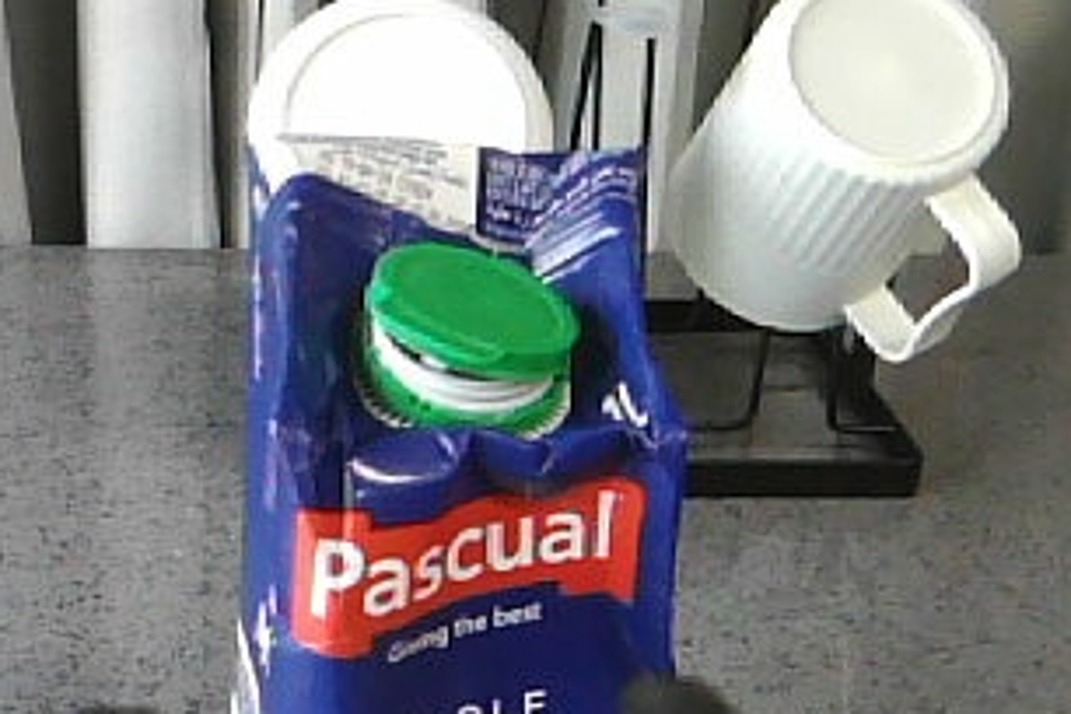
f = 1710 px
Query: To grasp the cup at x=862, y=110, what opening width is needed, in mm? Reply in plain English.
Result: The cup at x=862, y=110 is roughly 97 millimetres across.
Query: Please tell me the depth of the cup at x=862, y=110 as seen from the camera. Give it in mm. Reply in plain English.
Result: In this image, the depth of the cup at x=862, y=110 is roughly 490 millimetres.
